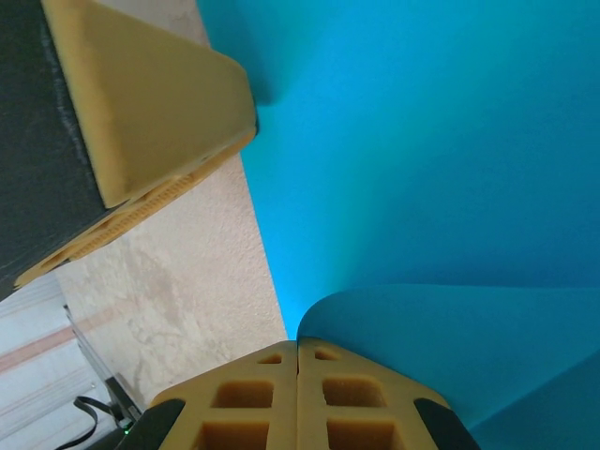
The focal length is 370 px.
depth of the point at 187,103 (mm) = 71
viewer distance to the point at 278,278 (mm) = 112
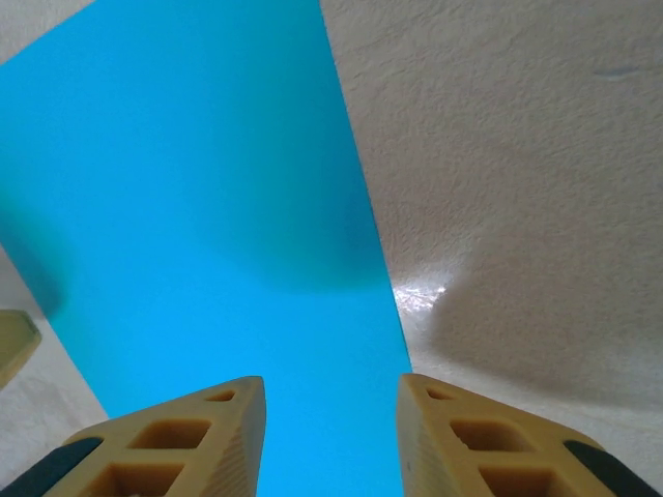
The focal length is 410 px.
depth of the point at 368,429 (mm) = 124
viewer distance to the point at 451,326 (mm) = 94
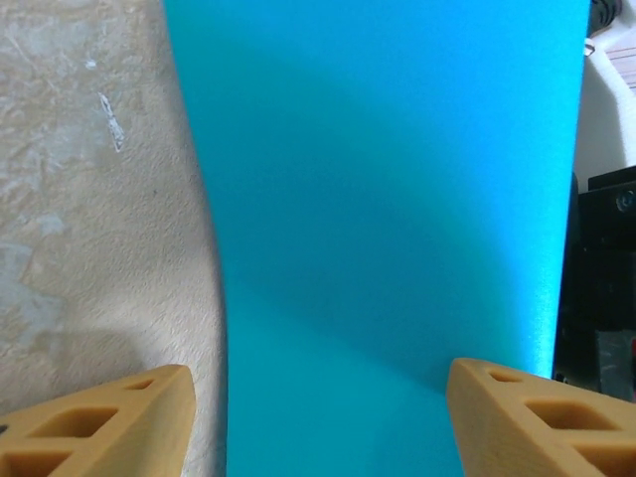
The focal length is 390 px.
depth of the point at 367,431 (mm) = 107
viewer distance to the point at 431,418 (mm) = 102
